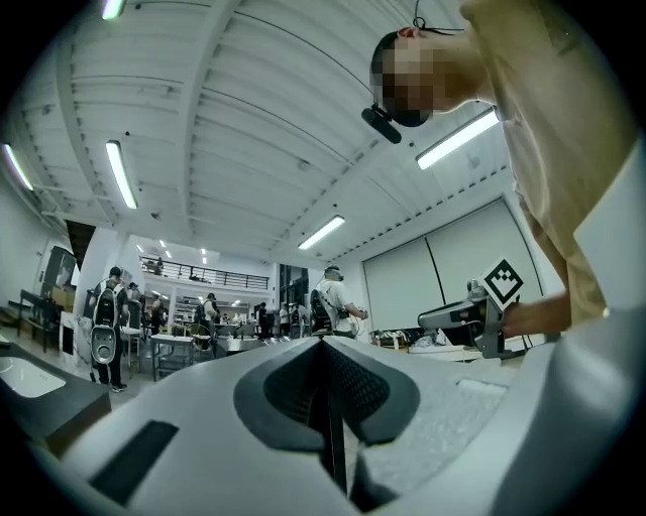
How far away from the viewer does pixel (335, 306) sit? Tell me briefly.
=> Looking through the camera, pixel (335, 306) is about 5.2 feet away.
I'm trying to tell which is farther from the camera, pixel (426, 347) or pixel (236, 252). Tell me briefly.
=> Between pixel (426, 347) and pixel (236, 252), the greater distance from the camera belongs to pixel (236, 252).
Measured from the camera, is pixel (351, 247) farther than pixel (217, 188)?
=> Yes.
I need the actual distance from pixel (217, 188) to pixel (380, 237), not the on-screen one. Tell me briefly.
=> A straight line from pixel (217, 188) to pixel (380, 237) would be 11.4 feet long.
